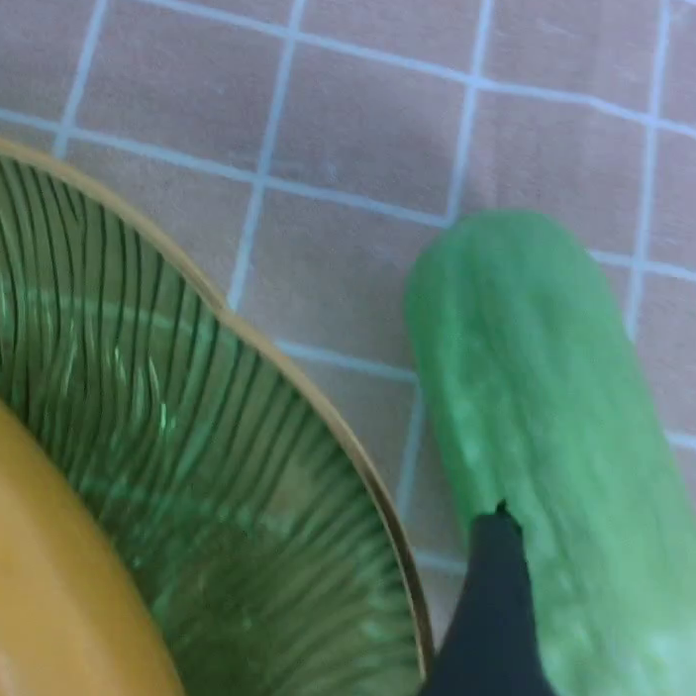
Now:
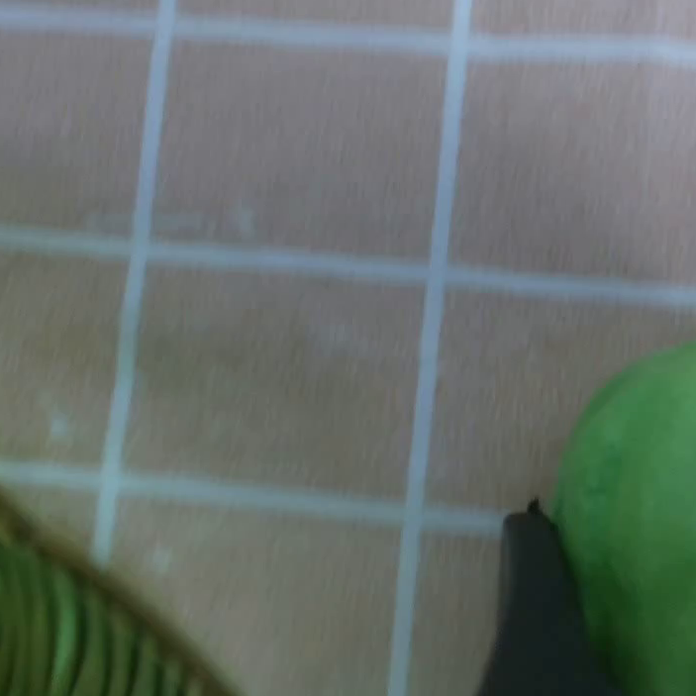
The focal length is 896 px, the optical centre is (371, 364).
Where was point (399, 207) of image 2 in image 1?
[430, 176]
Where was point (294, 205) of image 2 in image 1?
[364, 165]
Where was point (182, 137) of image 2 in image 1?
[296, 111]
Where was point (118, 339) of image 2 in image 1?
[241, 234]
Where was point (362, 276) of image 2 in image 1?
[403, 215]
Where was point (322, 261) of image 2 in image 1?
[378, 203]
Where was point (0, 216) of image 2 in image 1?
[169, 143]
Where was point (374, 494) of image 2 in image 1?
[398, 351]
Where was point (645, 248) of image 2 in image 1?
[575, 223]
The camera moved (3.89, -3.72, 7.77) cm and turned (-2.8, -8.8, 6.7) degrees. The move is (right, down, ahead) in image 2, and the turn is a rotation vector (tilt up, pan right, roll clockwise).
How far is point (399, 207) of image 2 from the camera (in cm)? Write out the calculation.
Match in image 1: (430, 176)
Lens distortion: small
Without the rotation = (430, 176) rotated by (2.8, 8.8, -6.7) degrees = (546, 111)
Shift in x = 546 − 399 = 147 px
Pixels from centre = 546 − 371 = 175 px
Depth = (focal length × move right − pixels from centre × move ahead) ÷ shift = (896 × 3.89 − 175 × 7.77) ÷ 147 = (3485.44 − 1359.75) ÷ 147 = 2125.69 ÷ 147 = 14.5 cm
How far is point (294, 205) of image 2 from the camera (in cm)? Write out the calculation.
Match in image 1: (364, 165)
Lens distortion: small
Without the rotation = (364, 165) rotated by (2.8, 8.8, -6.7) degrees = (477, 111)
Shift in x = 477 − 294 = 183 px
Pixels from centre = 477 − 371 = 106 px
Depth = (focal length × move right − pixels from centre × move ahead) ÷ shift = (896 × 3.89 − 106 × 7.77) ÷ 183 = (3485.44 − 823.62) ÷ 183 = 2661.82 ÷ 183 = 14.5 cm
